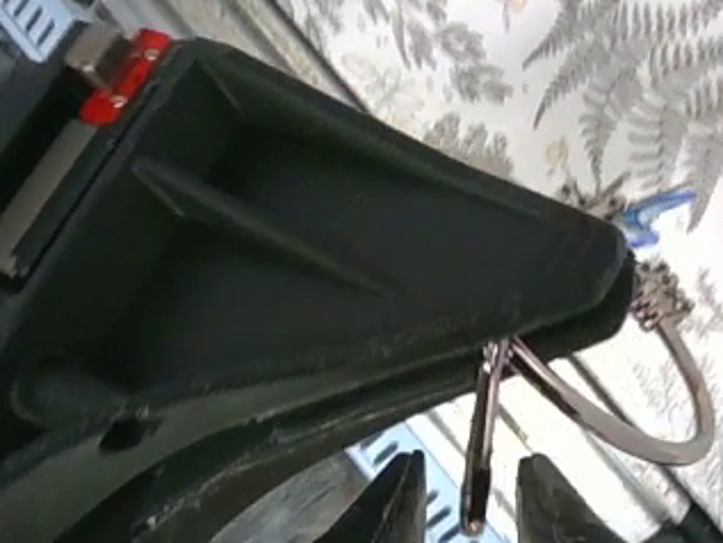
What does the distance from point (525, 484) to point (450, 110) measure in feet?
1.129

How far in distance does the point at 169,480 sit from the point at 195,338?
0.097 ft

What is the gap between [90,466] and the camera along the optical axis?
0.141 metres

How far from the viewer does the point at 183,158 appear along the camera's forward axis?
158mm

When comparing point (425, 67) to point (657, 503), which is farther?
point (425, 67)

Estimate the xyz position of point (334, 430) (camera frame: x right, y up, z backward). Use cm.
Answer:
(-0.5, -2.8, -15.7)

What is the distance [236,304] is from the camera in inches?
5.90

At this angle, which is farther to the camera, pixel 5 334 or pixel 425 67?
pixel 425 67

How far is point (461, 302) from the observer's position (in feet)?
0.449

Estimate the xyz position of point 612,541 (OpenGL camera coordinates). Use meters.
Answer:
(0.028, -0.030, -0.096)

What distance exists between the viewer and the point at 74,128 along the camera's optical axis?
158mm

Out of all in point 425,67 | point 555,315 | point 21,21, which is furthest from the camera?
point 21,21

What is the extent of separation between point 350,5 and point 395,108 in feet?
0.184

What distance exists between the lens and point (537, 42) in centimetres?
42.4

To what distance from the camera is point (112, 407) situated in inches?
5.39

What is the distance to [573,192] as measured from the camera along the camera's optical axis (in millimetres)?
424

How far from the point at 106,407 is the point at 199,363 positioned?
1.6 cm

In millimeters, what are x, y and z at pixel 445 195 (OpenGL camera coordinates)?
(14, 12, -147)

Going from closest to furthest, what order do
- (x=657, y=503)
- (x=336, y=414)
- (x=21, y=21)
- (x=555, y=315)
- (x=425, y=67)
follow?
(x=555, y=315)
(x=336, y=414)
(x=657, y=503)
(x=425, y=67)
(x=21, y=21)

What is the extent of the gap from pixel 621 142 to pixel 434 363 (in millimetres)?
294

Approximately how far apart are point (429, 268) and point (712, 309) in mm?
301

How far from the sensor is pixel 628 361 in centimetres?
42.0

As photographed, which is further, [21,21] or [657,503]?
[21,21]
